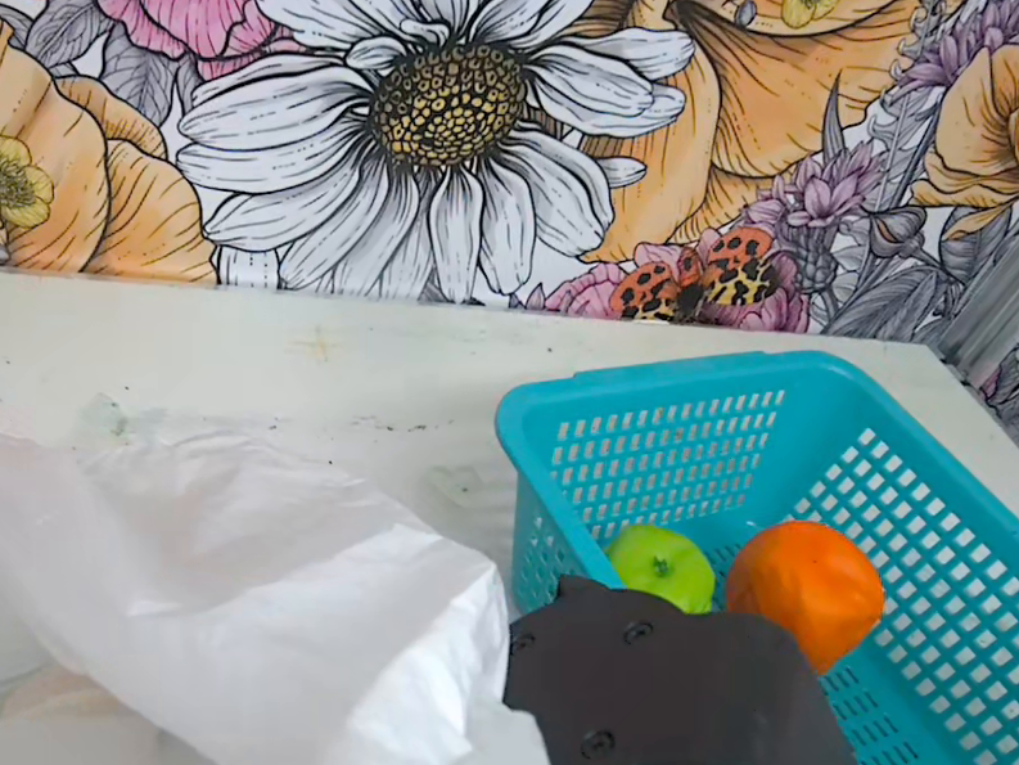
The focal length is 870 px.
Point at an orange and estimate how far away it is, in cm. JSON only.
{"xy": [802, 576], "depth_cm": 45.4}
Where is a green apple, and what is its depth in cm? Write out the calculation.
Pixel: (657, 561)
Edges: (611, 542), (716, 587)
Size in pixels = √((716 − 611)² + (587 − 542)²) = 114 px
True size ≈ 5.4 cm
Depth = focal length × true size / size in pixels = 870 × 5.4 / 114 = 41.2 cm
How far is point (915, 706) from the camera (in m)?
0.490
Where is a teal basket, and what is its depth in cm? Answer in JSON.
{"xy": [1017, 716], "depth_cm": 45.1}
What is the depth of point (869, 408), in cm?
51.1
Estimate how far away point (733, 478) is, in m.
0.538
